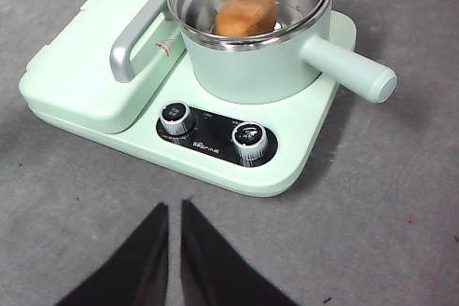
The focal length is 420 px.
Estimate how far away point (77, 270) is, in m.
0.442
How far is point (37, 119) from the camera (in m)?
0.604
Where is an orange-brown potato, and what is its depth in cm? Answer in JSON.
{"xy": [249, 13], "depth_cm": 41.4}
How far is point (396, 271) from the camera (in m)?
0.363
